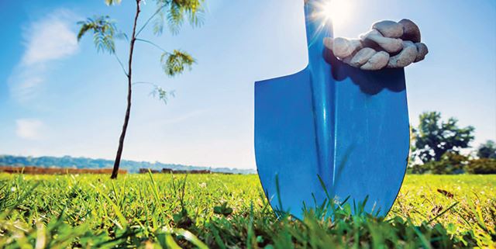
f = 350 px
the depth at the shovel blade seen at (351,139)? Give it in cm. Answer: 49.0cm
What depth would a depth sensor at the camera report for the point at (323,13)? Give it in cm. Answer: 52.6cm
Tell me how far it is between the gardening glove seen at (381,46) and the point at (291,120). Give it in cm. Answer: 16.2cm
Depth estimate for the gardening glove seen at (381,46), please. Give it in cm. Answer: 48.9cm
